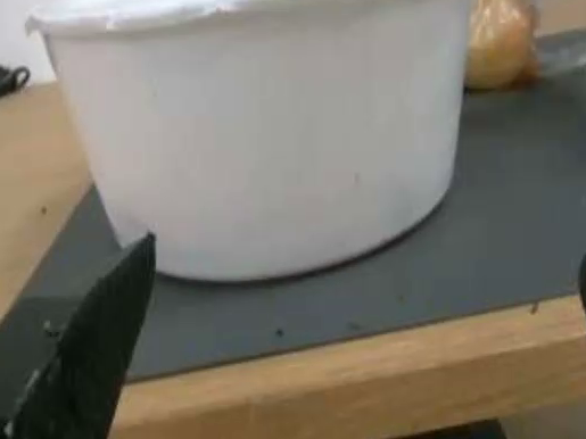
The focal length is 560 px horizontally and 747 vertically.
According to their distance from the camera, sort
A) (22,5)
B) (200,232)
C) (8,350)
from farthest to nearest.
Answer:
(22,5)
(200,232)
(8,350)

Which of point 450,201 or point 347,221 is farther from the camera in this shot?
point 450,201

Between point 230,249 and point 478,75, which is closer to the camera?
point 230,249

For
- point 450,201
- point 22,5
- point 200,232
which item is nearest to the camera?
point 200,232

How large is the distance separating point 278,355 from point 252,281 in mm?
46

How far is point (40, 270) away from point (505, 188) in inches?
9.91

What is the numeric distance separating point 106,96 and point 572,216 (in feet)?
0.70

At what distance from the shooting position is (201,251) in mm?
245

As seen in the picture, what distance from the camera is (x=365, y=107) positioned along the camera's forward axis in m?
0.22

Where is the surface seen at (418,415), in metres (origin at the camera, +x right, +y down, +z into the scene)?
(0.048, 0.056, 0.206)

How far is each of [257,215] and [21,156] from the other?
0.36 meters

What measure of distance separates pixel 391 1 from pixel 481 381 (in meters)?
0.11

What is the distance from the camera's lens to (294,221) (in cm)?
23.5

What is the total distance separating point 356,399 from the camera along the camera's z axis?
0.668 ft

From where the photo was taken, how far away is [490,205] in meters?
0.28

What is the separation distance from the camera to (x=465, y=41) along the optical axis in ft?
0.86

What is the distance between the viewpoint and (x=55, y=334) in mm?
94

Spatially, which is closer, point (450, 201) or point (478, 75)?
point (450, 201)

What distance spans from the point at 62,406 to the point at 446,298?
168 mm

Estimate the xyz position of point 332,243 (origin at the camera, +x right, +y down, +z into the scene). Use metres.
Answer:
(0.018, 0.008, 0.244)

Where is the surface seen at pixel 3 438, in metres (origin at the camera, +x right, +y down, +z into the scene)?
(-0.040, 0.023, 0.077)

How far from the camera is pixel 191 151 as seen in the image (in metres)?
0.22

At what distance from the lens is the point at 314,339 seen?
218mm
